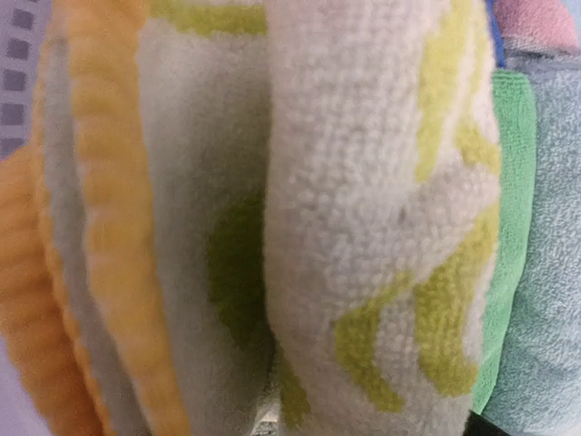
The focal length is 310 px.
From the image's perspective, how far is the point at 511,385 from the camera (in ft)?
0.30

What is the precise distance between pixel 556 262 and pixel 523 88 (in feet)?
0.21

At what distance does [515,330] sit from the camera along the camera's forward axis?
96mm

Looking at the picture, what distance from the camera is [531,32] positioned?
0.253 feet

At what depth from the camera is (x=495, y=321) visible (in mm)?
84

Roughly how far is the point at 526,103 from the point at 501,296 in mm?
62

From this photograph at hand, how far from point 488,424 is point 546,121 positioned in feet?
0.32

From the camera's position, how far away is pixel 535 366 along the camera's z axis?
86 millimetres

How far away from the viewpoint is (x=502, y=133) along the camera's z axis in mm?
73

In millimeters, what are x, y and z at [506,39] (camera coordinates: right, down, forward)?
(82, -66, 84)

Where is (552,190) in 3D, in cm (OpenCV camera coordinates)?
(9.5, -0.8, 8.3)

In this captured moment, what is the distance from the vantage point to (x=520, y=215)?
0.257ft

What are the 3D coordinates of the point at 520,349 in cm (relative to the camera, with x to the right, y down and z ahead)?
(9.4, 5.5, 9.2)

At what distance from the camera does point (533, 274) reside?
0.295ft

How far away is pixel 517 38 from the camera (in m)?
0.08
